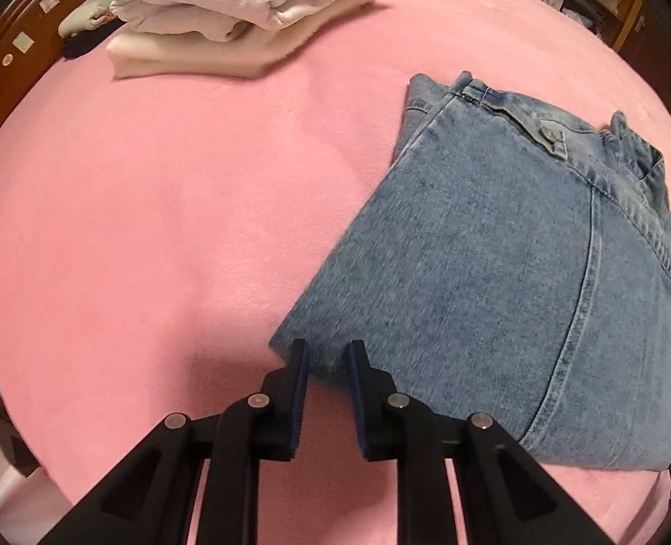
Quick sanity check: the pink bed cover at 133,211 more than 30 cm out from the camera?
no
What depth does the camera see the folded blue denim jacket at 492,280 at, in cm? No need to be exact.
approximately 14 cm
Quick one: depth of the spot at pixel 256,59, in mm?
approximately 192 mm
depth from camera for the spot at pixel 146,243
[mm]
approximately 161 mm
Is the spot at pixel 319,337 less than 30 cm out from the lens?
yes
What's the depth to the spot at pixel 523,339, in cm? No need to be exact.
approximately 13 cm
